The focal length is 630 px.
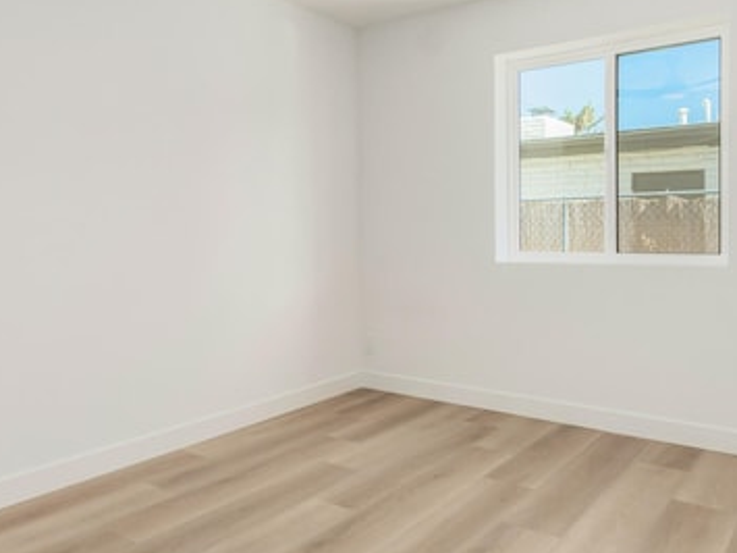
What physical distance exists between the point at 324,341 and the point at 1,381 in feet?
6.39

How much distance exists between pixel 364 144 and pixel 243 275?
1323 millimetres

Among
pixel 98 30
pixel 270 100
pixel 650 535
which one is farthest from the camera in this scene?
pixel 270 100

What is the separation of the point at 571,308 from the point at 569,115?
3.67 ft

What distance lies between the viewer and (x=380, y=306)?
4.31m

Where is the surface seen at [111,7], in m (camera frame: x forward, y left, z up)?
(2.83, 1.18, 1.24)

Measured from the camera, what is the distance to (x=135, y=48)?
2.94 m

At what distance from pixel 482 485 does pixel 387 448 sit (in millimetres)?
617

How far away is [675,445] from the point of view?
3.17 metres

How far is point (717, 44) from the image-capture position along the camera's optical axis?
9.94 feet

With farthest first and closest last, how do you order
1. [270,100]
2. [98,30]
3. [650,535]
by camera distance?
[270,100], [98,30], [650,535]

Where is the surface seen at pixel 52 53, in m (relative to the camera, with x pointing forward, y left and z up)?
(2.64, 1.34, 0.96)

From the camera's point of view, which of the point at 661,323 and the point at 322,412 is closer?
the point at 661,323

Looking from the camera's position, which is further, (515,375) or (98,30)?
(515,375)

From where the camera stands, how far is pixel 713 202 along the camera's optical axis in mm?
3120

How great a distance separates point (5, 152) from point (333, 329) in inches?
88.1

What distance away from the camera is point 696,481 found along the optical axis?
9.02ft

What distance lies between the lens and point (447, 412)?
383cm

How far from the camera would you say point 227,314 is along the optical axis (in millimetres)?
3495

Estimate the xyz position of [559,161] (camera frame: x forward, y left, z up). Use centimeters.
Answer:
(364, -113, 69)

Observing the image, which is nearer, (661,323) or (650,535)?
(650,535)

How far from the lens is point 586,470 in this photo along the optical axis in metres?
2.89

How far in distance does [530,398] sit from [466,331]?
544 mm
